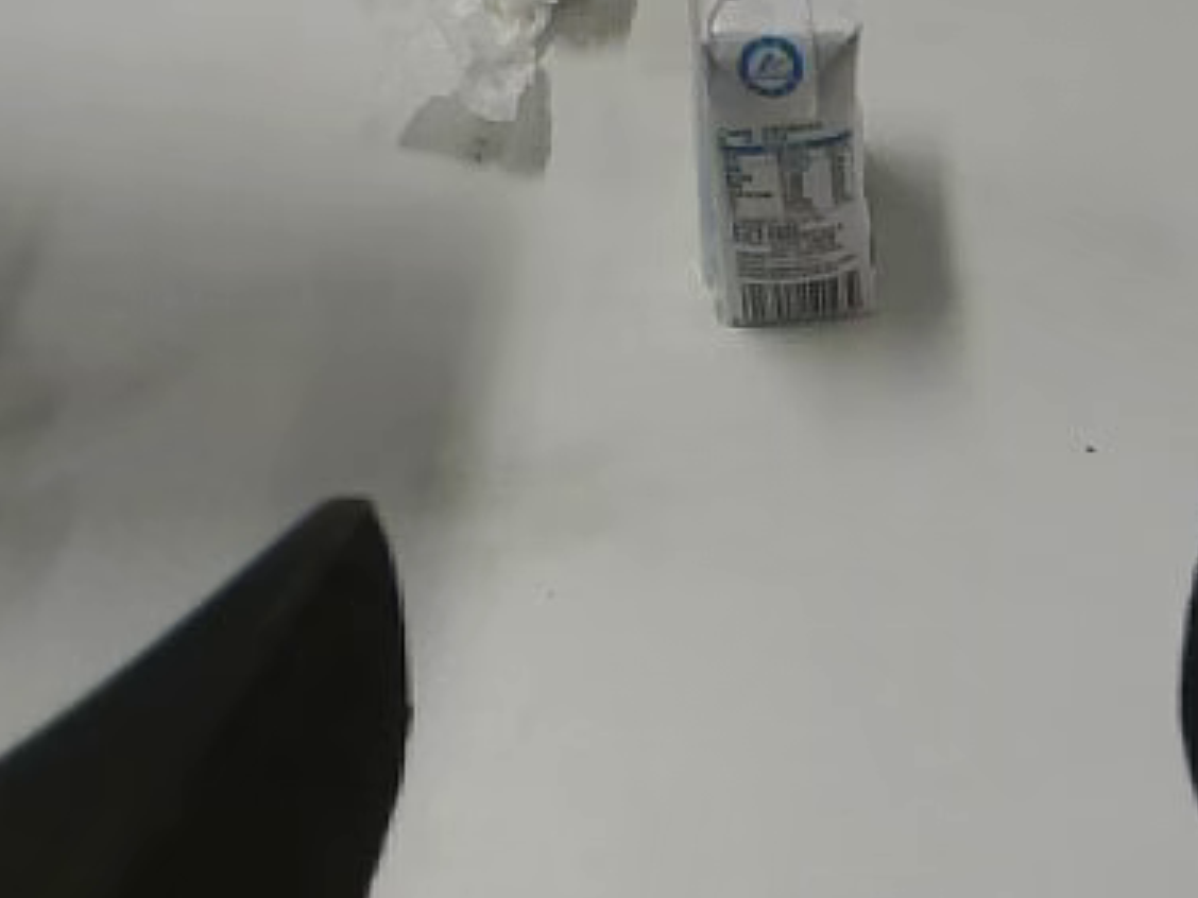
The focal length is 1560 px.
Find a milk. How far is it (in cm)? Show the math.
Location: (785, 116)
Edge pixels: (696, 90), (859, 84)
Size in the image = √((859 - 696)² + (90 - 84)²) = 163 px
Actual size ≈ 3.3 cm
Distance = focal length · actual size / size in the image = 1560 · 3.3 / 163 = 31.6 cm
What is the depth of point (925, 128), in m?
0.430
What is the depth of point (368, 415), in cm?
36.9
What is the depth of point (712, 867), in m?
0.299
